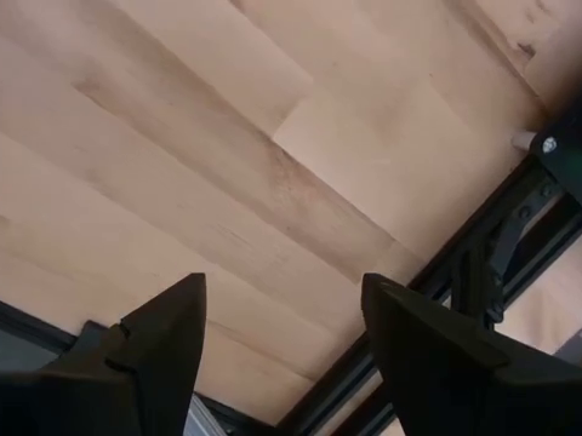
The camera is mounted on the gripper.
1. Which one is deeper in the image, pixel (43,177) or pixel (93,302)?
pixel (93,302)
